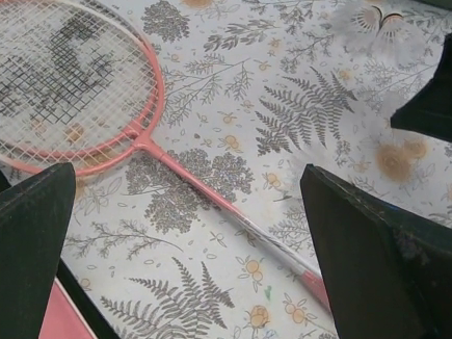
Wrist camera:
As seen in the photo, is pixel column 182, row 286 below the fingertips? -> Yes.
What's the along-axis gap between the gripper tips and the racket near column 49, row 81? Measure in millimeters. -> I'd say 228 mm.
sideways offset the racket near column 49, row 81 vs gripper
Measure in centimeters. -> 15.2 cm to the left, more or less.
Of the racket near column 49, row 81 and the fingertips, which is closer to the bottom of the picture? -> The fingertips are closer to the bottom edge than the racket near column 49, row 81.
